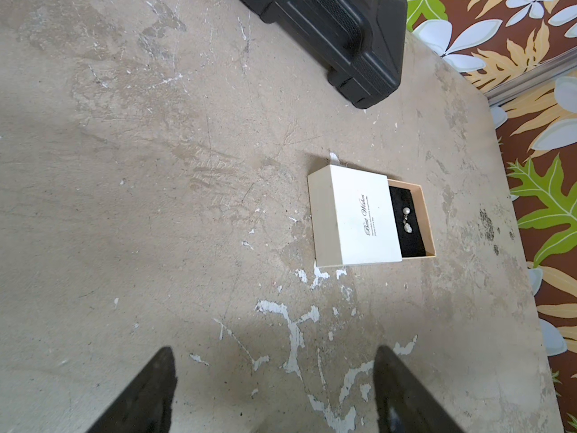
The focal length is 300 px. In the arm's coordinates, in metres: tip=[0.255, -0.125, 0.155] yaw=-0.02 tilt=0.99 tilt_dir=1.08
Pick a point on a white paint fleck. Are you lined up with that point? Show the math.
White paint fleck: at (265, 306)
Where the gripper would land, going straight down: (158, 341)
Offset right in the image: about 0.085 m
Offset up in the image: about 0.023 m
Image right, in the arm's axes = (cos(yaw), sin(yaw)) = (cos(-0.02), sin(-0.02)) = (1.000, -0.020)
Image up, in the arm's axes = (-sin(yaw), cos(yaw)) = (0.020, 1.000)
Move = offset right * image right + offset up * image up = 0.085 * (1.000, -0.020) + 0.023 * (0.020, 1.000) = (0.085, 0.021) m
Goal = tip + move = (0.255, -0.125) + (0.085, 0.021) = (0.340, -0.104) m
Length of the move = sqrt(0.085^2 + 0.021^2) = 0.088 m
Lined up (within 0.02 m)? 0.088 >= 0.02, so no
